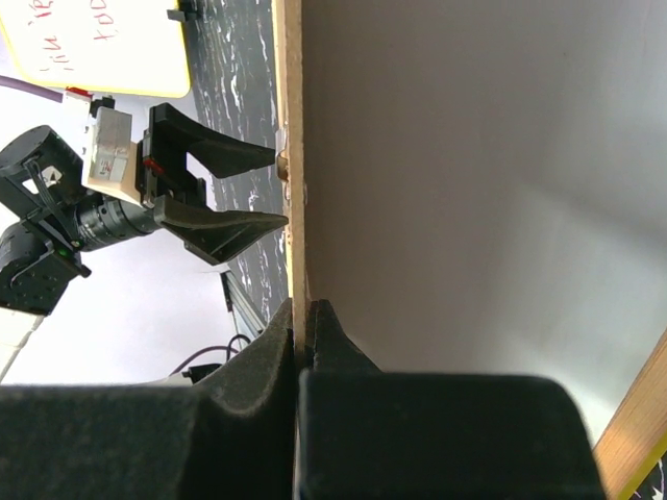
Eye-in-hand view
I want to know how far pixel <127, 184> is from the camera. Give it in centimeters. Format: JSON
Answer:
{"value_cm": 35}
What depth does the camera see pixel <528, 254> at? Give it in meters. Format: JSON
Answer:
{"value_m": 0.21}
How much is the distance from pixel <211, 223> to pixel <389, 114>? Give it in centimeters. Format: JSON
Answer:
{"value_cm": 19}
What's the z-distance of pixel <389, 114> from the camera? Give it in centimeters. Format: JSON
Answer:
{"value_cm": 26}
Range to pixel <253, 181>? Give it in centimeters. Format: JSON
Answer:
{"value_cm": 58}
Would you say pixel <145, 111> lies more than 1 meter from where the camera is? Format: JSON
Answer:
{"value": false}
